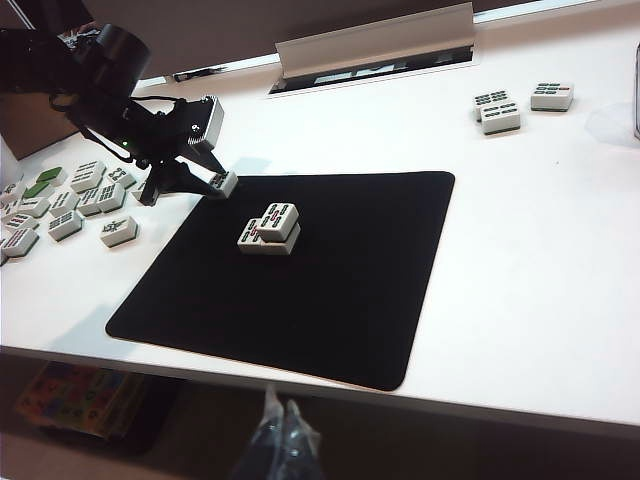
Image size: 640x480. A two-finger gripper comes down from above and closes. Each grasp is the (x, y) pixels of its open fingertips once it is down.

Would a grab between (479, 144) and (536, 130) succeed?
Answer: No

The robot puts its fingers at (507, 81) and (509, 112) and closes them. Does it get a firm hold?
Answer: No

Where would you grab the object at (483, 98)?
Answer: [[469, 123], [522, 109]]

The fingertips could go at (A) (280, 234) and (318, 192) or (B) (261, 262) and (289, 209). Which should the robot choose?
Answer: B

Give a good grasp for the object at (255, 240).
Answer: [[265, 259], [305, 213]]

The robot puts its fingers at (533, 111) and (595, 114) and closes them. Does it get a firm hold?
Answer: No

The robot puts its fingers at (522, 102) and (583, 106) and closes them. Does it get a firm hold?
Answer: Yes

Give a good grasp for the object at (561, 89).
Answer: [[525, 100], [583, 103]]

